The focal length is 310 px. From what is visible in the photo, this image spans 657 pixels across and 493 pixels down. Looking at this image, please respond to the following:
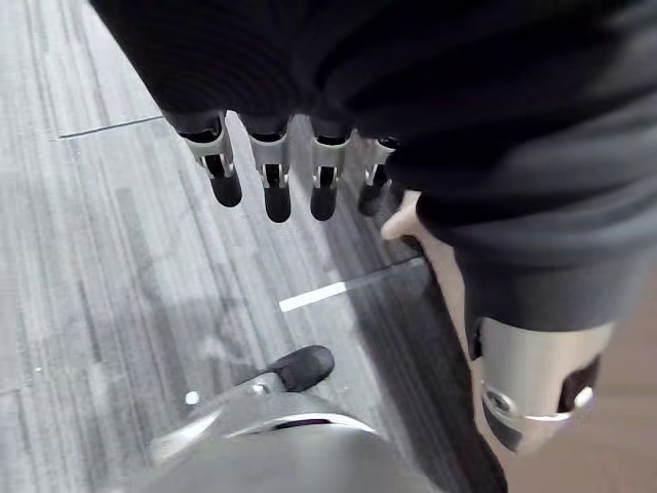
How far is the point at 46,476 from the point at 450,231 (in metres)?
0.716

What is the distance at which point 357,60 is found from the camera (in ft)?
0.179

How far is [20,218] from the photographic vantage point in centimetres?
57.8

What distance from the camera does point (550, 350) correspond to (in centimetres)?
7.3

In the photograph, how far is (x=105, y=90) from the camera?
68.4 cm

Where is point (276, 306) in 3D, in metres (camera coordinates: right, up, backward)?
(-0.117, -0.097, -0.597)

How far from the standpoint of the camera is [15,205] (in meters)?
0.583

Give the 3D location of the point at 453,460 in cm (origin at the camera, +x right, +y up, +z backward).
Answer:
(21.0, -37.0, -56.2)

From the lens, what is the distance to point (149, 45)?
68mm

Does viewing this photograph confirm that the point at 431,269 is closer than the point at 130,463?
No

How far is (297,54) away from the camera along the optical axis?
0.062 metres

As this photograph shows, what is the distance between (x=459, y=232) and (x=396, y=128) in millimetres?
25

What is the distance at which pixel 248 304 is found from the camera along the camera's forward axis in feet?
1.938

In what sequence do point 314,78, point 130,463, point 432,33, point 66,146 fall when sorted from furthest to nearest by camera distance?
1. point 66,146
2. point 130,463
3. point 314,78
4. point 432,33

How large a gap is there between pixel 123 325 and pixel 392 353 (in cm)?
49.4

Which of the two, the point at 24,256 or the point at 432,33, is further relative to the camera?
the point at 24,256

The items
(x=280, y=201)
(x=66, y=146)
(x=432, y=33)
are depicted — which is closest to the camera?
(x=432, y=33)

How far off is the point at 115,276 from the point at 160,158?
0.848 feet

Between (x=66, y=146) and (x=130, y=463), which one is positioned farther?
(x=66, y=146)

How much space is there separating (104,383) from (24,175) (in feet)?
1.452

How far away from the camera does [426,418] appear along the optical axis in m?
0.577

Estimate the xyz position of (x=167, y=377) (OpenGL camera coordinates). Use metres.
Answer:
(-0.292, -0.208, -0.535)

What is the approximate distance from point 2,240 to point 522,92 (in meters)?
0.824
